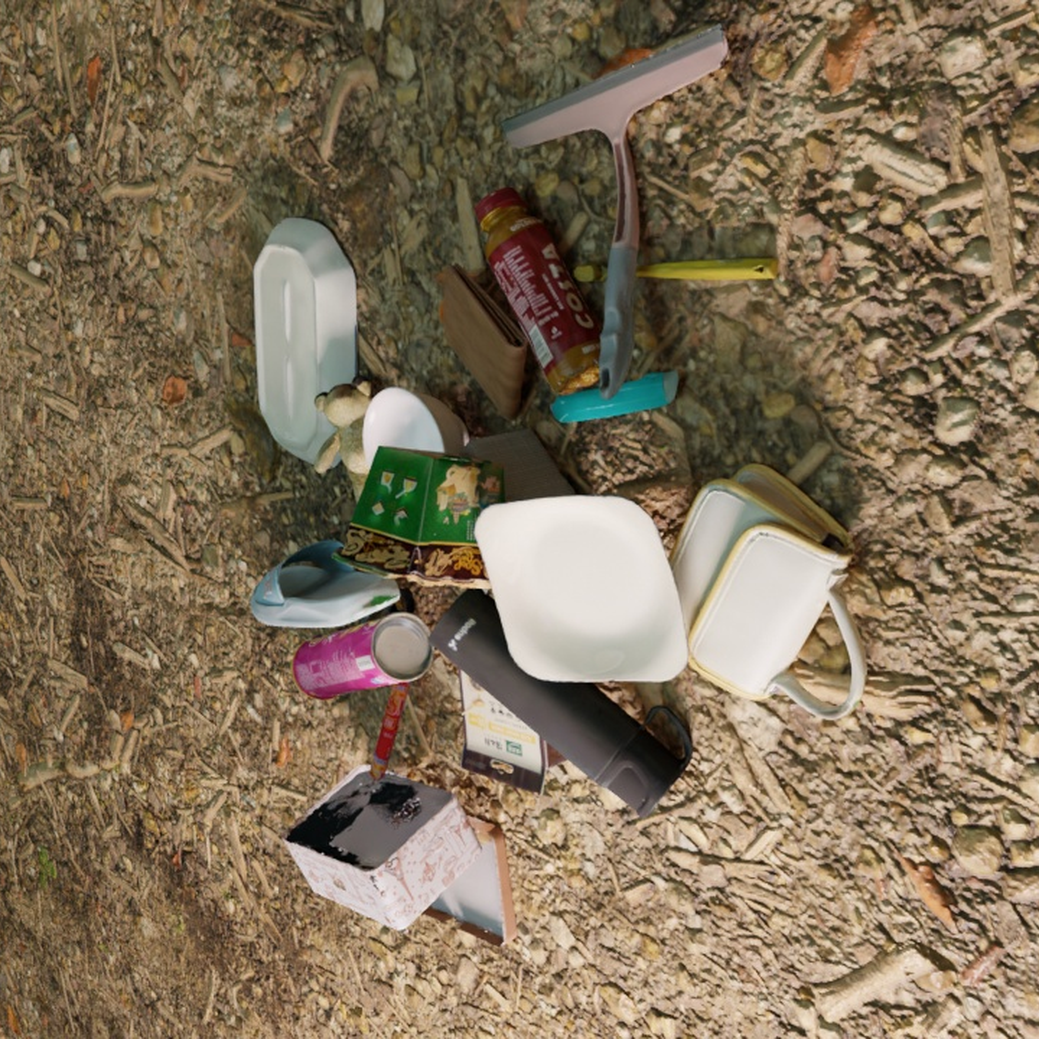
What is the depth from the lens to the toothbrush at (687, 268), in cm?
102.1
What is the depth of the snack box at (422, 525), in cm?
110.9
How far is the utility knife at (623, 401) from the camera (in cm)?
109.9
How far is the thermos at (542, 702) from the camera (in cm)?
115.4
